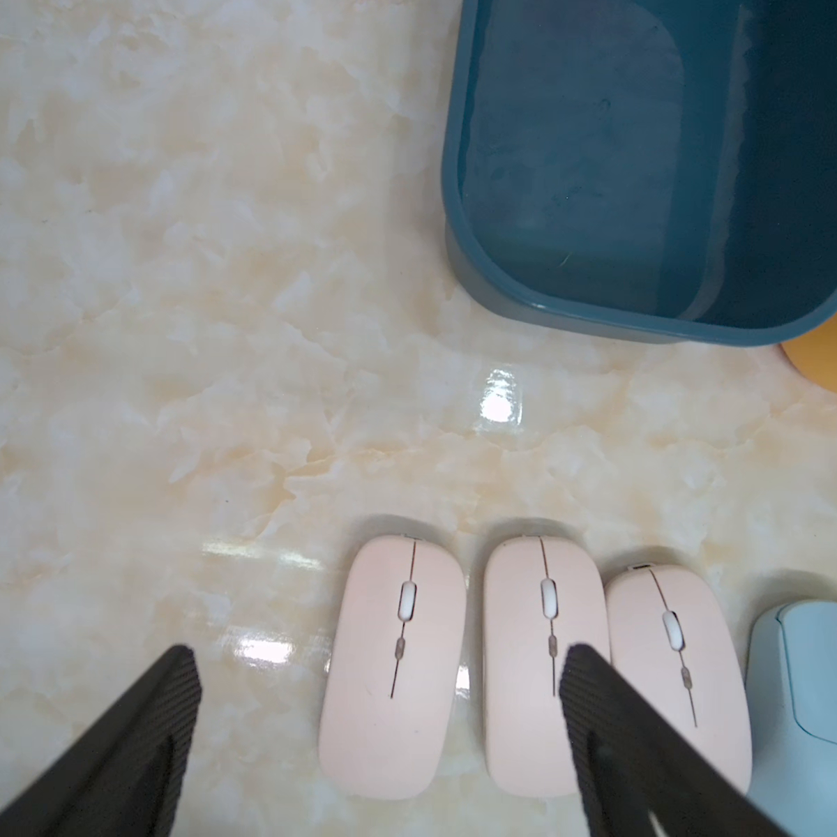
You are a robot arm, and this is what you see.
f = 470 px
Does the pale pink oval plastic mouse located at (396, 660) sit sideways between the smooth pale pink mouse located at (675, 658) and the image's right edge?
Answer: no
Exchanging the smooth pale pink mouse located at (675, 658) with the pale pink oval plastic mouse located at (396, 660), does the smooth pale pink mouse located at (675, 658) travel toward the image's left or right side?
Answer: left
